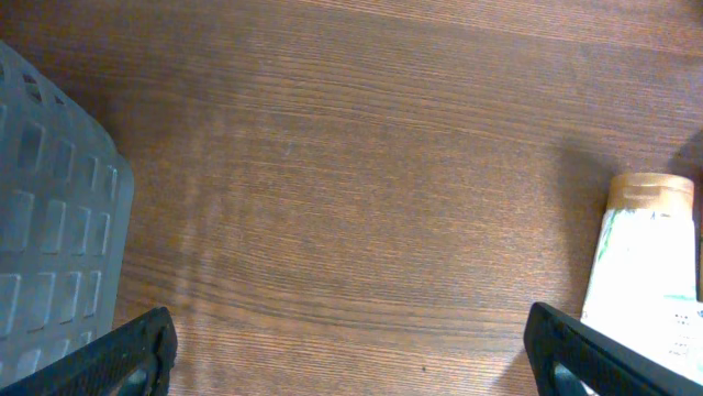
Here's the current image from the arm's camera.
- more distant: the spot at (51, 341) or the spot at (132, 342): the spot at (51, 341)
- shallower of the spot at (307, 298) and the spot at (569, 31): the spot at (307, 298)
- depth of the spot at (601, 282): 10.1 in
- Euclidean the spot at (51, 341)–the spot at (132, 342): 6.8 in
- depth to the spot at (542, 241): 11.5 in
- the spot at (579, 300) camera range: 11.1 in
